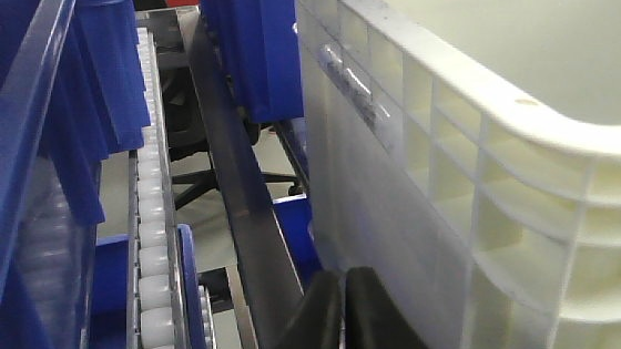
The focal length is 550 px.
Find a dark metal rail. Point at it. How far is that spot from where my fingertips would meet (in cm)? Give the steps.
Where the fingertips would meet: pixel (342, 306), depth ~ 12.0 cm
Dark metal rail: pixel (238, 228), depth ~ 43.0 cm
Forward = object depth - fingertip depth = 43.0 - 12.0 = 31.0 cm
Right of the fingertips ~ -8.1 cm
Down from the fingertips ~ 1.6 cm
Straight-line distance = sqrt(forward**2 + right**2 + down**2) = sqrt(31.0**2 + (-8.1)**2 + 1.6**2) = 32.1 cm
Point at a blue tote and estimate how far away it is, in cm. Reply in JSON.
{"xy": [50, 150], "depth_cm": 37.5}
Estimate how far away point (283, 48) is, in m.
0.579
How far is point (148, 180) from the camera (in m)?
0.537
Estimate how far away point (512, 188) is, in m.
0.148
